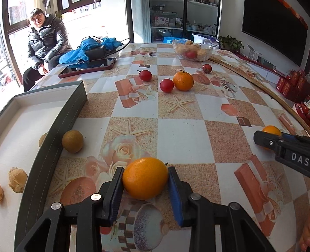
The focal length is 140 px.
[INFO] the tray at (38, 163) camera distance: 8.8 centimetres
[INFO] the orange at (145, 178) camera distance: 9.1 centimetres
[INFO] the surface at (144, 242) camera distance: 7.8 centimetres
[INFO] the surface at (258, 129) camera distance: 17.3 centimetres
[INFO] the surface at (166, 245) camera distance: 7.7 centimetres
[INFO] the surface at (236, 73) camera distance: 32.6 centimetres
